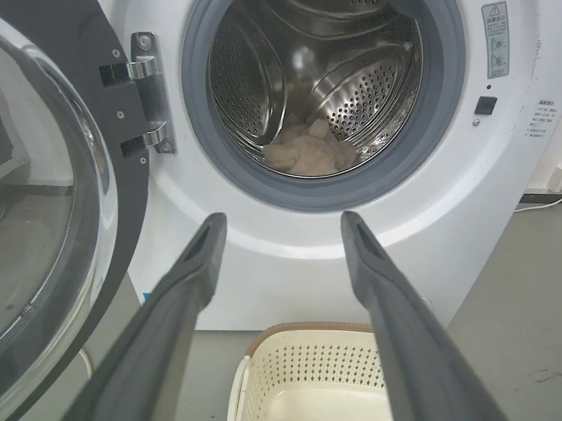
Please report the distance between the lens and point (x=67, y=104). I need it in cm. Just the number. 18
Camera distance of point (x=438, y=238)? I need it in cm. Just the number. 44
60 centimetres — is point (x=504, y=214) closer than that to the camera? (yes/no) yes
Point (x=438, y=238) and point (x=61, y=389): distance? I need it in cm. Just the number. 71
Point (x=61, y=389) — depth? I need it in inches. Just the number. 20
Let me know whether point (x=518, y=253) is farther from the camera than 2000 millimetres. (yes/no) no
